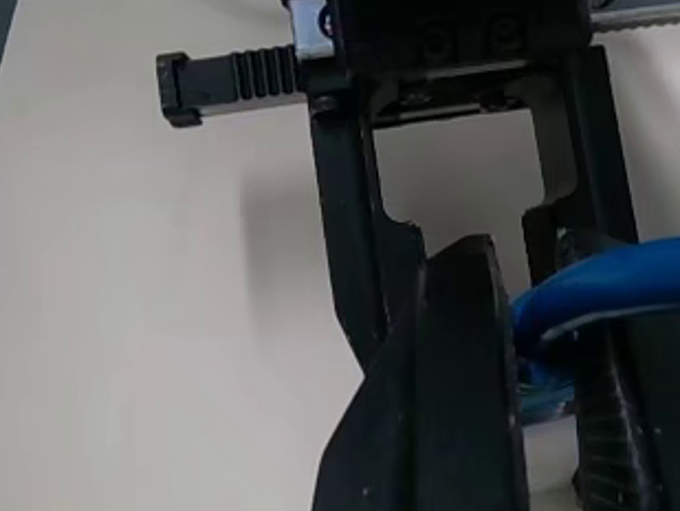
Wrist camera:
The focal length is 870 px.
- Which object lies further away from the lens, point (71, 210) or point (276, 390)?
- point (71, 210)
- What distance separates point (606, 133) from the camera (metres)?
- about 0.13 m
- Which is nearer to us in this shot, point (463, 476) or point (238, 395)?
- point (463, 476)
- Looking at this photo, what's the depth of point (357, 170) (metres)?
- about 0.13 m
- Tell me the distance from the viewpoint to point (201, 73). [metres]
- about 0.15 m
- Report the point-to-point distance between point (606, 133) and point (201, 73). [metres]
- about 0.07 m
